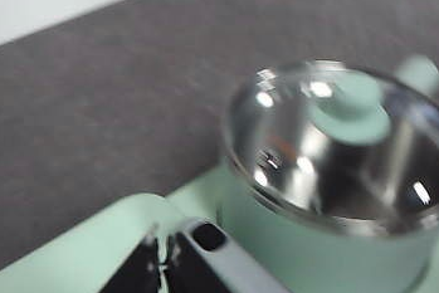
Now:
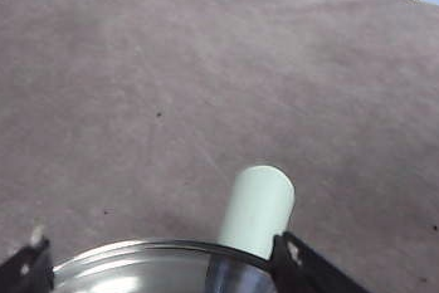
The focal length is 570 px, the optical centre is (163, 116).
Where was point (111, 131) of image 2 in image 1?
[317, 50]
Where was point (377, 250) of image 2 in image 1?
out of view
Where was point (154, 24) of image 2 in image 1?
out of view
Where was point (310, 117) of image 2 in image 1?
out of view
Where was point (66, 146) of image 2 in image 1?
[284, 54]
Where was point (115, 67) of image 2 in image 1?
[328, 11]
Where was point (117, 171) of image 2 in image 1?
hidden
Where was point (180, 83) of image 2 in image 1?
[377, 29]
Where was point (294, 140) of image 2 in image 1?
out of view
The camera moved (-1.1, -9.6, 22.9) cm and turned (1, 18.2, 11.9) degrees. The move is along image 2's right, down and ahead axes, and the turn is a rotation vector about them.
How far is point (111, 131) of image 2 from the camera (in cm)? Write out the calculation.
In image 1: (317, 50)
Lens distortion: small
Corrected for the turn = (317, 50) rotated by (-1, -18.2, -11.9) degrees = (118, 51)
Parallax in y = 51 − 131 = -80 px
Pixels from centre = 51 − 116 = -65 px
Depth = (focal length × move down − pixels from centre × move ahead) / parallax = (570 × (-9.6) − (-65) × 22.9) / (-80) = (-5472 − (-1488.5)) / (-80) = -3983.5 / (-80) = 49.8 cm
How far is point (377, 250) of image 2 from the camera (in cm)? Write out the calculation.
In image 1: out of view, so can't triangulate
Depth by eye ≈ 40.9 cm
